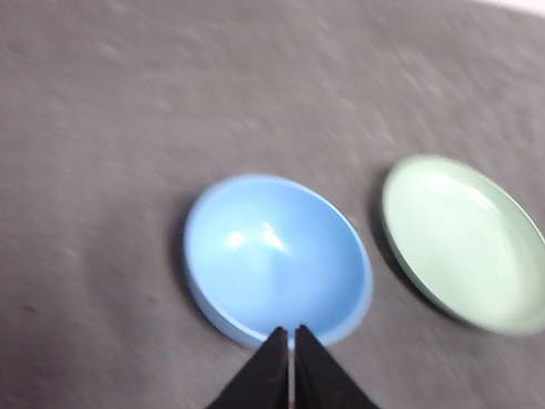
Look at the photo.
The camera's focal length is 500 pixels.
Q: what's the side-to-side gap from the fingers to the green plate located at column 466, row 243
(in mm)
A: The lateral offset of the green plate from the gripper fingertips is 177 mm right.
Q: I need the approach-axis distance from the fingertips to the green plate. (in mm)
A: Along the gripper's pointing direction, the green plate lies ahead of the fingertips by 368 mm.
Q: How far away from the fingertips is the blue bowl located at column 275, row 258? (in mm)
A: The gap from the gripper tips to the blue bowl is around 276 mm.
